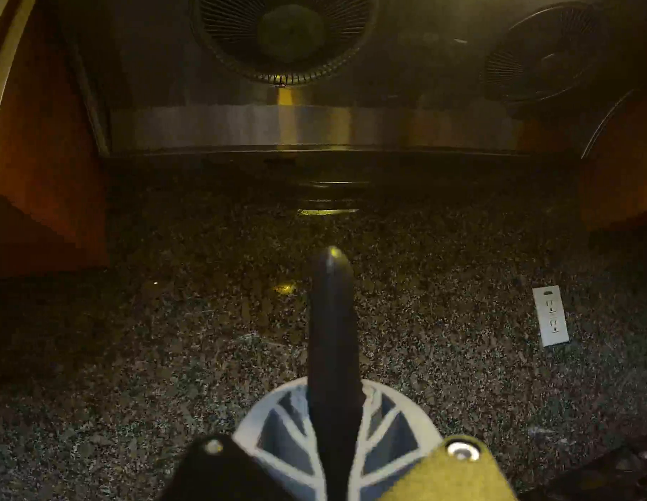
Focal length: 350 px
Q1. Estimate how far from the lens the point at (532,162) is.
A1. 26.4 inches

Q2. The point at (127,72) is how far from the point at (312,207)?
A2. 12.6 inches

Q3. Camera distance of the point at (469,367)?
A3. 21.9 inches

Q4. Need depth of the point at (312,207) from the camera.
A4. 22.7 inches

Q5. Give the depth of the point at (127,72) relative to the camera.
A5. 16.5 inches

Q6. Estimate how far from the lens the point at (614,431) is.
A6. 22.9 inches

